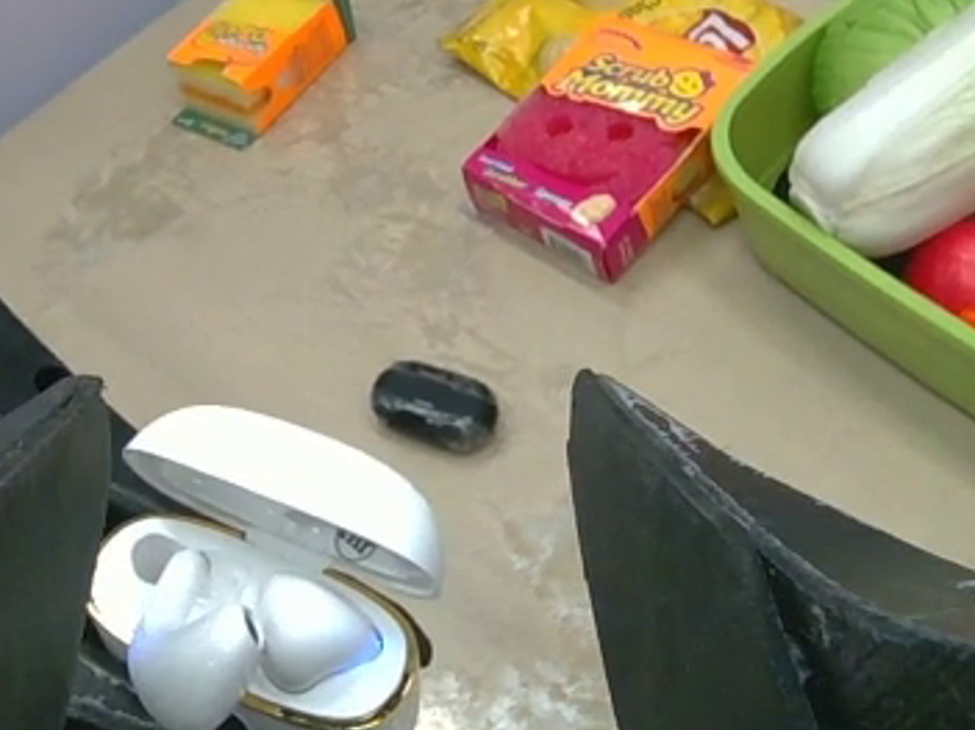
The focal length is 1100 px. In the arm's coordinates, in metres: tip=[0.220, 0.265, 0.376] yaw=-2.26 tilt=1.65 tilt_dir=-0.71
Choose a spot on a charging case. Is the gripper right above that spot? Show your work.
Charging case: pixel (281, 498)
Spot straight below the gripper: (355, 459)
Error right in the image ≈ -0.011 m
Error up in the image ≈ -0.005 m
Image right, in the arm's axes = (cos(yaw), sin(yaw)) = (cos(-2.26), sin(-2.26)) = (-0.636, -0.772)
Image up, in the arm's axes = (-sin(yaw), cos(yaw)) = (0.772, -0.636)
Move = error right × image right + error up × image up = -0.011 × (-0.636, -0.772) + (-0.005) × (0.772, -0.636) = (0.003, 0.012) m
Target = tip + move = (0.220, 0.265) + (0.003, 0.012) = (0.223, 0.277) m
Distance to move = √(0.003² + 0.012²) = 0.012 m
Lined up (within 0.02 m)? 0.012 < 0.02, so yes
